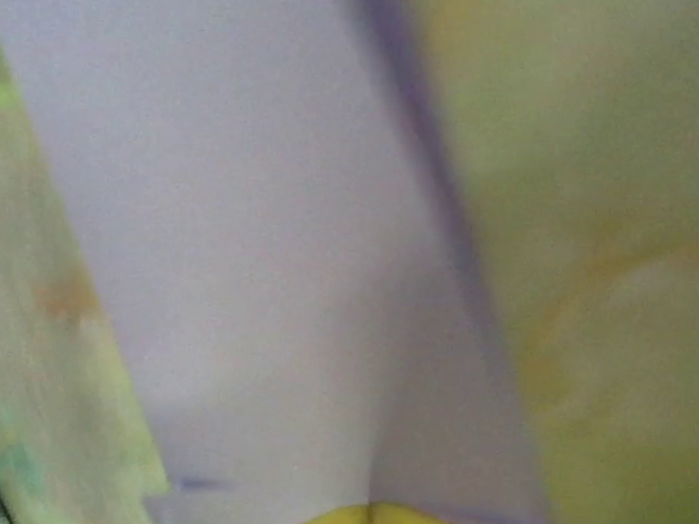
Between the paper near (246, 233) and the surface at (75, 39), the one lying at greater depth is the surface at (75, 39).
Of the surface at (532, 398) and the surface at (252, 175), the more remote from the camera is the surface at (252, 175).
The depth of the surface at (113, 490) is 0.18m.
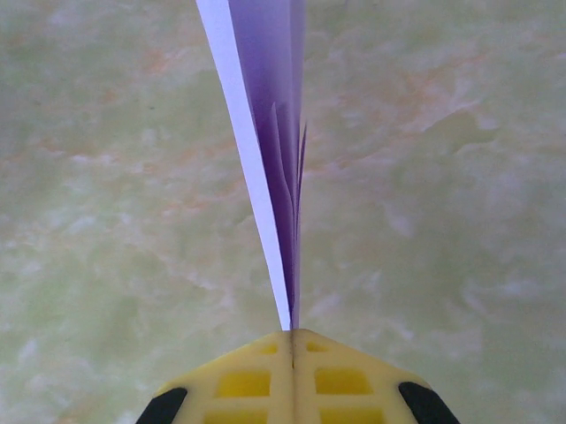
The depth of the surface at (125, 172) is 0.26m.
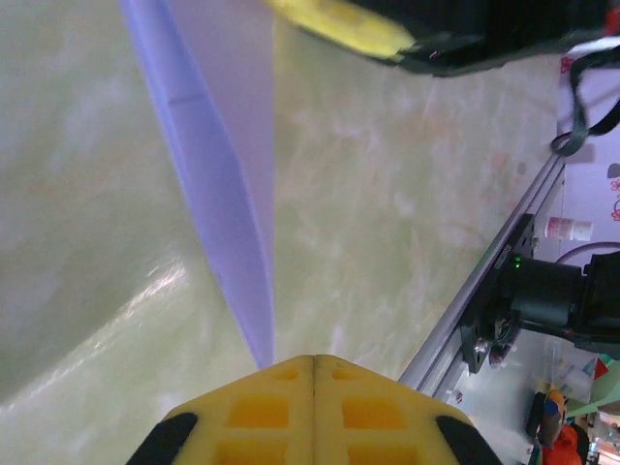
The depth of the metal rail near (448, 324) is 0.30m.
